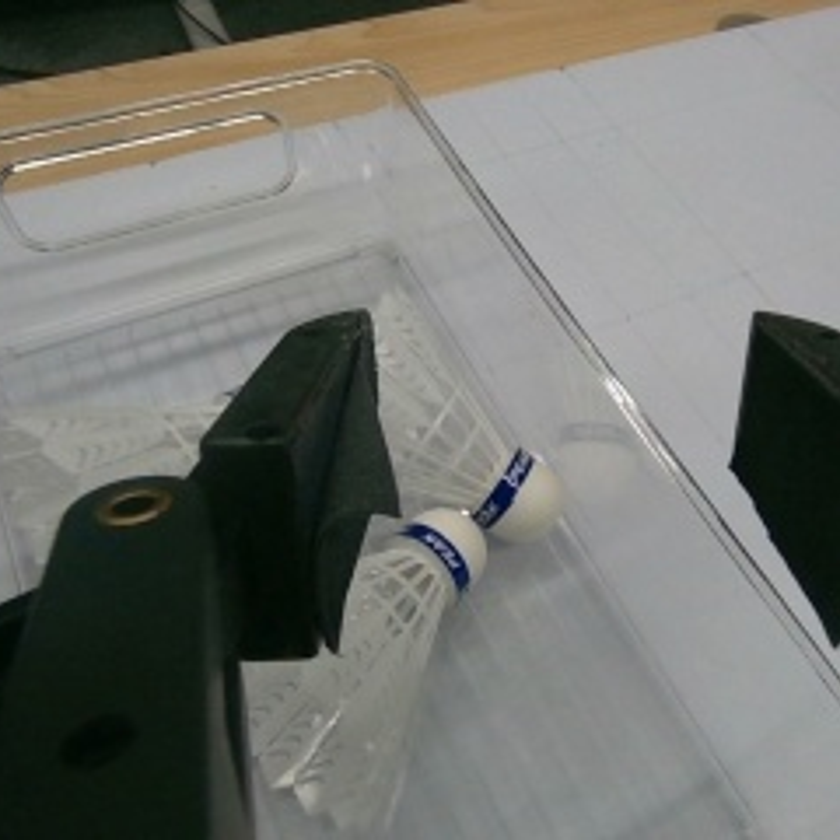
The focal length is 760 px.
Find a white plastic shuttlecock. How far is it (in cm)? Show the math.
Location: (334, 701)
Edges: (297, 792), (395, 537)
Span in the image = √((395 - 297)² + (792 - 537)²) = 273 px
Real span ≈ 6.9 cm
Distance = focal length · real span / span in the image = 760 · 6.9 / 273 = 19.2 cm
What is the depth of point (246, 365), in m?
0.264
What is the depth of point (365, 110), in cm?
25.0
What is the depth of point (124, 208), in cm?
29.8
